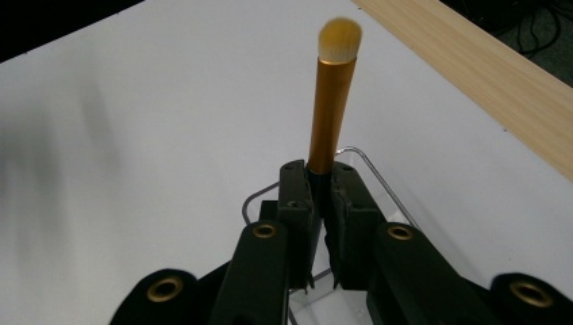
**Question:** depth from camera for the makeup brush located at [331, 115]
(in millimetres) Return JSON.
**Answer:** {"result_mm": 78}

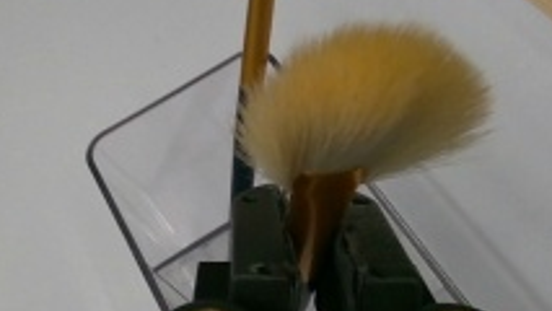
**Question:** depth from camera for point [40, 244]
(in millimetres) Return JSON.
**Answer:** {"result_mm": 262}

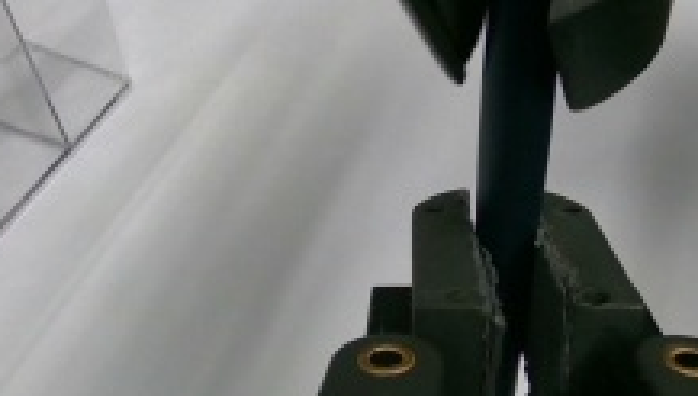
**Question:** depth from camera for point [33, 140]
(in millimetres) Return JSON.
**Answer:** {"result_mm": 260}

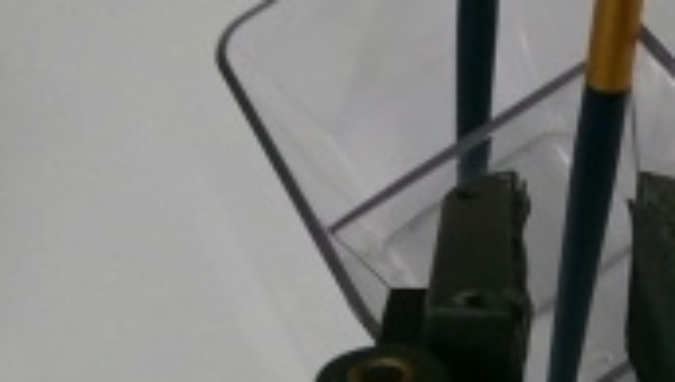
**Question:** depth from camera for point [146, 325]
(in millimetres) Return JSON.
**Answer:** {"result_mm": 261}

